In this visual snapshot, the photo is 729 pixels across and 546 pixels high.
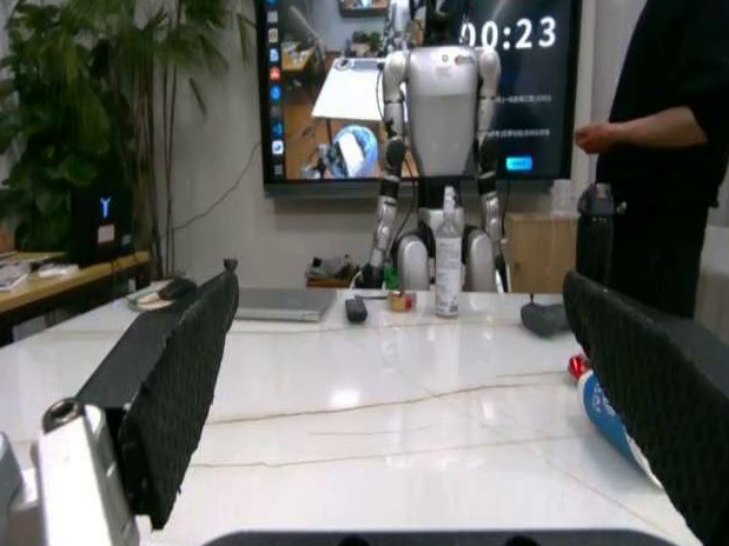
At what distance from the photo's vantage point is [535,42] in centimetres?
228.3

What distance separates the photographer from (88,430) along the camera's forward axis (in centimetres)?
6.3

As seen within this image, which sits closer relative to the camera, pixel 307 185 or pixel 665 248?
pixel 665 248

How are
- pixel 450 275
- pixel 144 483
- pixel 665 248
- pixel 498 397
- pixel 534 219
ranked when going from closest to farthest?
pixel 144 483, pixel 498 397, pixel 450 275, pixel 665 248, pixel 534 219

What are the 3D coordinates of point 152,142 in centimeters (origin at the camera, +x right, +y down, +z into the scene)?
(-146.2, -67.3, 260.3)

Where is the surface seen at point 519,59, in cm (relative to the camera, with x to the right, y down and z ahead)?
(93.9, -96.8, 230.6)

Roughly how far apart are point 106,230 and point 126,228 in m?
0.126

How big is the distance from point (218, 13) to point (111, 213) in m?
1.382

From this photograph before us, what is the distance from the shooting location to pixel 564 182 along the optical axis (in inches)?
89.28

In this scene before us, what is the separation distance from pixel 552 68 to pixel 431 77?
1596 mm

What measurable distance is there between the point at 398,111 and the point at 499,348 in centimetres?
65.5

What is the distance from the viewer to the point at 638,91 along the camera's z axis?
1144mm

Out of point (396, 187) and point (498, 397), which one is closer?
point (498, 397)

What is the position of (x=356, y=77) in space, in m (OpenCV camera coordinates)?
(-0.053, -0.942, 2.444)

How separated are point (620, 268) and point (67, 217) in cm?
291.2

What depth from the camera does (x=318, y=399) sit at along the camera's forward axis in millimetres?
576

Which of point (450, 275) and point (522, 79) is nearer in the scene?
point (450, 275)

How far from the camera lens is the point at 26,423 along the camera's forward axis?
540 mm

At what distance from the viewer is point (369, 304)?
3.168ft

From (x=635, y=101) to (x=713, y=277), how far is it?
57.6 centimetres

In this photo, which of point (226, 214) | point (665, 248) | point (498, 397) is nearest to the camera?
point (498, 397)

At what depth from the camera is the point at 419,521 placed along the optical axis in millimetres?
374

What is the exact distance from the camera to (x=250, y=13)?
8.386 feet
